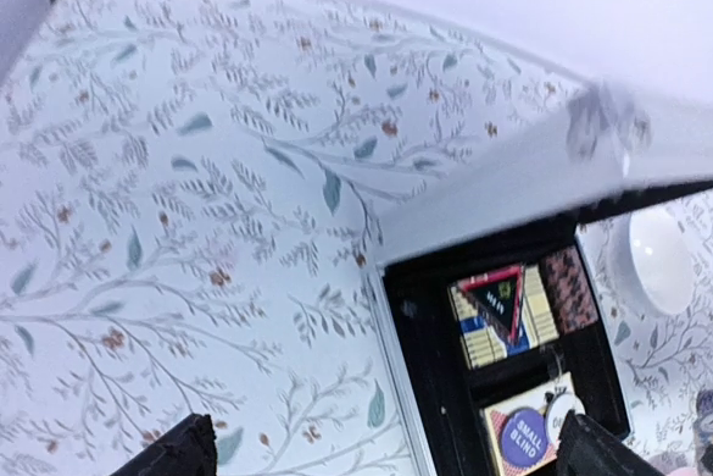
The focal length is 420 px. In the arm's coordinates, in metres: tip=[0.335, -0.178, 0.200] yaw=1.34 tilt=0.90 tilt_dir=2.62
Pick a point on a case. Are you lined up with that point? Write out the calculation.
Case: at (622, 151)
Going straight down, the gripper lands at: (293, 414)
Error right in the image ≈ 0.053 m
Error up in the image ≈ 0.070 m
Image right, in the arm's axes = (cos(yaw), sin(yaw)) = (cos(1.34), sin(1.34)) = (0.229, 0.973)
Image up, in the arm's axes = (-sin(yaw), cos(yaw)) = (-0.973, 0.229)
Move = error right × image right + error up × image up = 0.053 × (0.229, 0.973) + 0.070 × (-0.973, 0.229) = (-0.056, 0.068) m
New position = tip + move = (0.335, -0.178) + (-0.056, 0.068) = (0.279, -0.110) m
Distance to move = √((-0.056)² + 0.068²) = 0.088 m
Lined up (within 0.02 m)? 0.088 ≥ 0.02, so no
